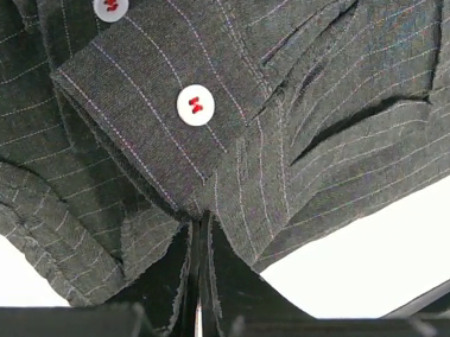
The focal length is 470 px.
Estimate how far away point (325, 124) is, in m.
0.190
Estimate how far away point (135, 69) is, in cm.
12.9
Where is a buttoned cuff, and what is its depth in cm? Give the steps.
Position in the image: (178, 42)
Opposite edges: (124, 18), (229, 150)
Span in the image = sqrt((229 - 124)^2 + (150 - 18)^2) = 169 px
Physical span: about 4.9 cm
Distance = focal length * physical span / span in the image = 470 * 4.9 / 169 = 13.6 cm
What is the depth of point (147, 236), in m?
0.201
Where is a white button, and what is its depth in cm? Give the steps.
Position in the image: (194, 101)
Opposite edges: (195, 84), (195, 125)
Span in the image = 125 - 84 = 41 px
Physical span: about 1.2 cm
Distance = focal length * physical span / span in the image = 470 * 1.2 / 41 = 13.8 cm
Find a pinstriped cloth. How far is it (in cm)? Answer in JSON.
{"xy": [376, 30], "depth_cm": 17.9}
